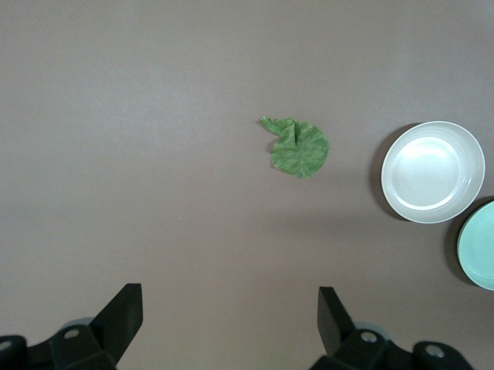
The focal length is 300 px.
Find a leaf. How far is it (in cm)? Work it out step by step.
Location: (298, 146)
Edges: (284, 172), (297, 121)
Size in the image = √((297 − 284)² + (172 − 121)²) = 53 px
Real size ≈ 10.0 cm
Distance = focal length × real size ÷ size in the image = 300 × 10.0 ÷ 53 = 56.6 cm
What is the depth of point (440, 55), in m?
0.56
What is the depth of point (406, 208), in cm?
58.8
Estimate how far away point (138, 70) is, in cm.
56.2
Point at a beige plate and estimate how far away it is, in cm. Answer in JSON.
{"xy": [433, 171], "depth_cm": 58.6}
